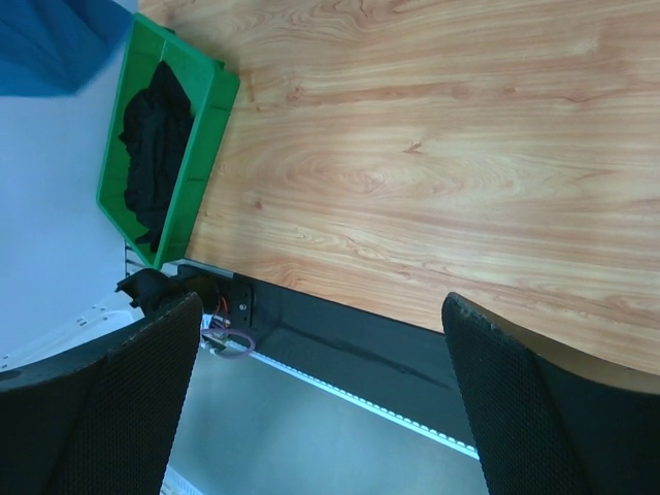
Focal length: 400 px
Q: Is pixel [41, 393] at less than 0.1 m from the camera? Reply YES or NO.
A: YES
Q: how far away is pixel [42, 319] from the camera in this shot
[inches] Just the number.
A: 30.0
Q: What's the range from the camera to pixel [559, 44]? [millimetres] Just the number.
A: 354
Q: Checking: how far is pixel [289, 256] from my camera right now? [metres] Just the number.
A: 0.584
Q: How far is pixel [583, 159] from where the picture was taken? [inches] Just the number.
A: 13.9
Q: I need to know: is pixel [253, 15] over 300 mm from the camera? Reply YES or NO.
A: YES
